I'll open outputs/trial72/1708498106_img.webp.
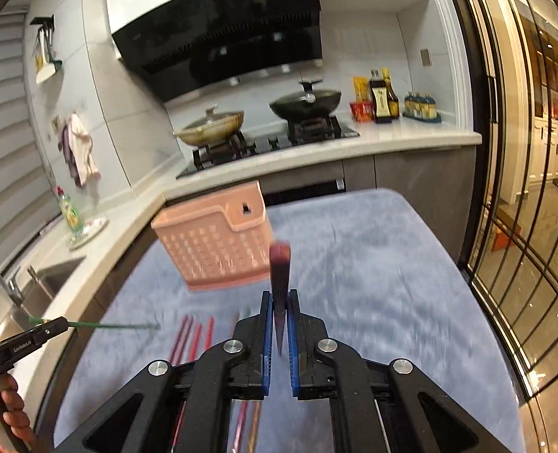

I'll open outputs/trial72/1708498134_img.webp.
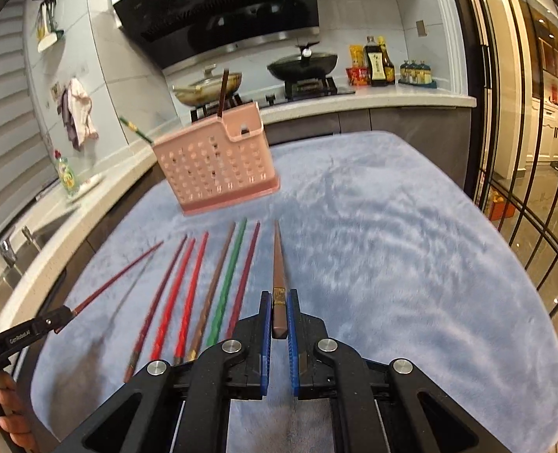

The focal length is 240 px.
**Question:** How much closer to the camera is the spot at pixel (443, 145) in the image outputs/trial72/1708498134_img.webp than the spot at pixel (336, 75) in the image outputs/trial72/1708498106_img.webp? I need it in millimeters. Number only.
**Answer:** 298

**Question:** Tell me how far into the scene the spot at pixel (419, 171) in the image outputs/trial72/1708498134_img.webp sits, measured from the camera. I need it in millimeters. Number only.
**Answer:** 345

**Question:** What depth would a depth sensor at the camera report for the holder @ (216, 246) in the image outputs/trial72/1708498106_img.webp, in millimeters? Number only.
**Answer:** 364

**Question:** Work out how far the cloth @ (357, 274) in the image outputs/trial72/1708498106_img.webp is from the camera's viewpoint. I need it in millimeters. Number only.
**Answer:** 348

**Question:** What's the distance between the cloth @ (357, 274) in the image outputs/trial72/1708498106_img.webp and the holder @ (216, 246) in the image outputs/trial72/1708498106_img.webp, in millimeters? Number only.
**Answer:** 219

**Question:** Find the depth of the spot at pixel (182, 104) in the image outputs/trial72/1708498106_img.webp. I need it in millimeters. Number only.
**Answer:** 1182

